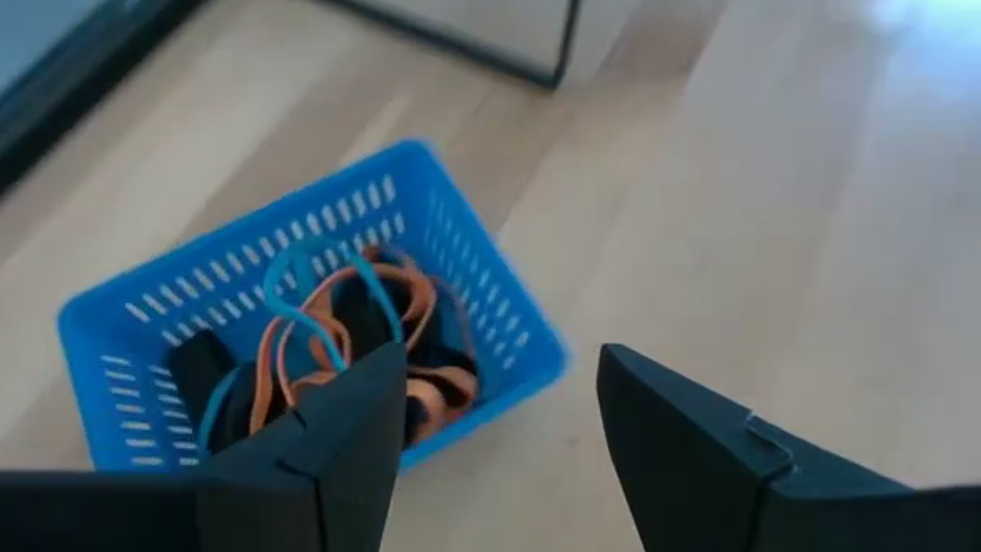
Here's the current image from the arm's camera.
[request] Which way should the end effector shift to line up with the blue plastic tray at (388, 201), left or right? Reply in plain English.
[reply] Hmm, left.
